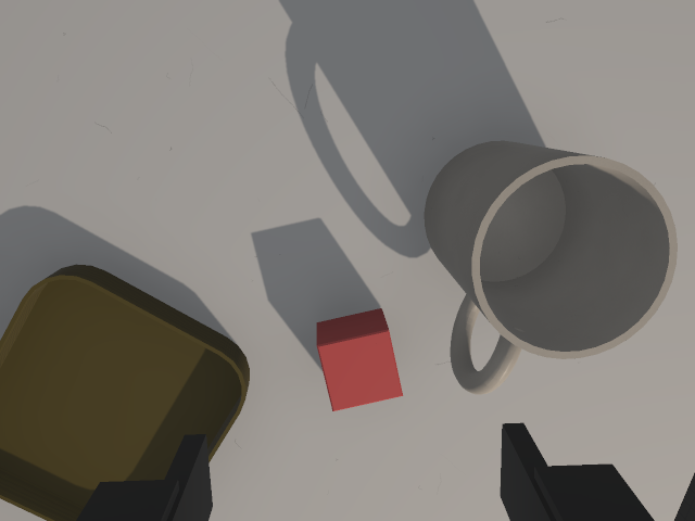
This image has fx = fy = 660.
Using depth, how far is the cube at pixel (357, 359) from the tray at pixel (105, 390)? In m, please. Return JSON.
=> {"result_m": 0.141}
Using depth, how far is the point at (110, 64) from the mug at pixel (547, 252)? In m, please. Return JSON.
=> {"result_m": 0.242}
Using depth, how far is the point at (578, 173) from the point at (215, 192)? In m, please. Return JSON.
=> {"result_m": 0.177}
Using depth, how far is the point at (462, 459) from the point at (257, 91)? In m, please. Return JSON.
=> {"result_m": 0.234}
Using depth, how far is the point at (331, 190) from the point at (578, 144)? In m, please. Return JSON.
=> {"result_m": 0.130}
